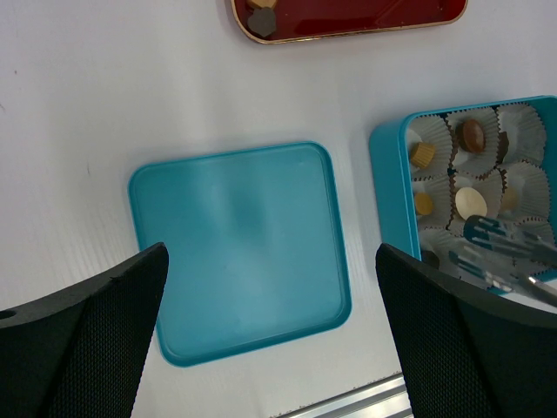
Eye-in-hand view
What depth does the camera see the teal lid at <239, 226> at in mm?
318 mm.
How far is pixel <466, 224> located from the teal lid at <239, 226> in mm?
232 mm.
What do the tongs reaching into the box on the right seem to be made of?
Shiny metal.
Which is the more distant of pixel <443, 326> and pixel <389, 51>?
Pixel <389, 51>.
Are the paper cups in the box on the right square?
No, they're round with fluted edges.
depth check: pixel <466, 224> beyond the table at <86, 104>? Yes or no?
Yes.
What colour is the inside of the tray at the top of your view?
Dark red.
